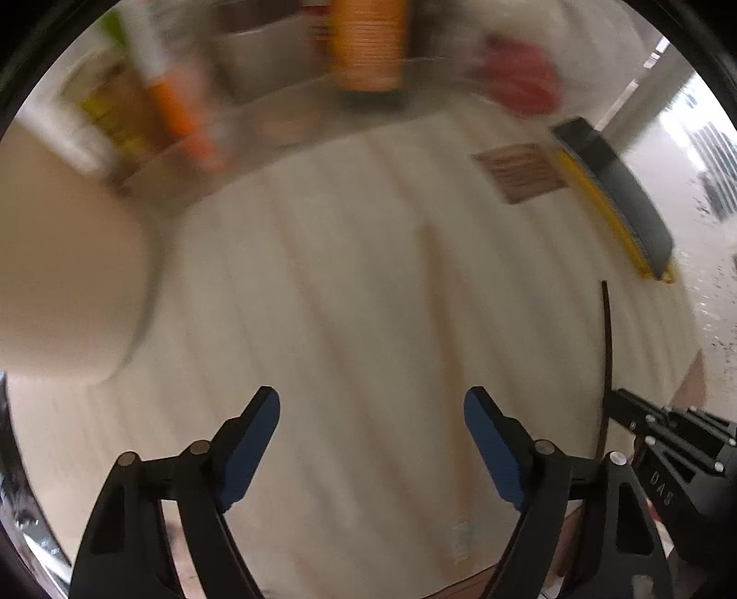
### What is the depth value of the dark chopstick seen at x=607, y=341? Give it in centimetres.
Around 14.7 centimetres.

### What's the depth to the point at x=539, y=444? Give it in centimetres.
Around 7.3 centimetres.

### distance from camera to the point at x=261, y=488? Give it in centimetres.
Around 14.6 centimetres.

### What's the depth of the striped bench seen at x=349, y=286 in this frame? Give it in centimetres.
Around 16.5 centimetres.

### What distance is there between the dark chopstick seen at x=607, y=341 and the striped bench seen at x=349, y=286? Give it in centimetres.
Around 18.5 centimetres.

### How much is the distance from the point at x=261, y=488 to the point at x=393, y=275? Give it in centimetres.
Around 15.9 centimetres.

### Checking: how far is the point at x=393, y=275 from my camera right now? Give it in centimetres.
Around 16.6 centimetres.

### What is the direct line distance between the point at x=143, y=425 and the point at x=539, y=444? Give it in centimetres.
Around 24.0 centimetres.

